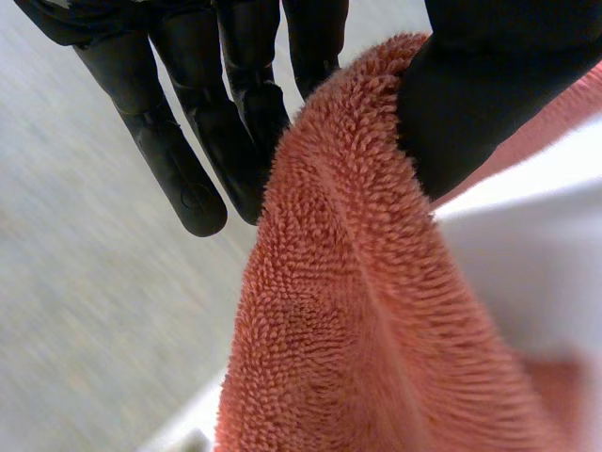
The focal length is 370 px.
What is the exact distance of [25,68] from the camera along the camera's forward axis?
572mm

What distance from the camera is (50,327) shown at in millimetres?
538

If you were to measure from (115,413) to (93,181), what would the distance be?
14.30 inches

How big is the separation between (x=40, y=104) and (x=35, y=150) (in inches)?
2.93

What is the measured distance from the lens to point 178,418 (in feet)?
1.939

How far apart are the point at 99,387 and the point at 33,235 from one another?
24.8cm

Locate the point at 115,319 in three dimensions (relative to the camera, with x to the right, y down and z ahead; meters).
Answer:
(-0.293, 0.142, 0.575)

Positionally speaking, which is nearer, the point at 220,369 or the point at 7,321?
the point at 7,321

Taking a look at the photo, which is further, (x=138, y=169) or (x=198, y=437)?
(x=138, y=169)

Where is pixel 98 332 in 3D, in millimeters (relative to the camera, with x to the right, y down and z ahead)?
(-313, 159, 563)

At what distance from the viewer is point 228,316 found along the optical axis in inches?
25.54

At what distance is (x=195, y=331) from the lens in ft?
2.040

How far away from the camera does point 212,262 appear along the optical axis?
0.650 metres

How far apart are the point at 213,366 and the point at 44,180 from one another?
40.0 cm

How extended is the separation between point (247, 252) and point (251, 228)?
0.046 metres

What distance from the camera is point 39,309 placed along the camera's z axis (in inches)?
21.09

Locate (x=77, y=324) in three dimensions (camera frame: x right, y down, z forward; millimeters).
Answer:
(-339, 144, 553)

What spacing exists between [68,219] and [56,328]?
163 millimetres

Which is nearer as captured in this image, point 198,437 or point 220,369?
point 198,437

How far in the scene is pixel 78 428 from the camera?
1.757 ft

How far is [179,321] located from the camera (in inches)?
24.15
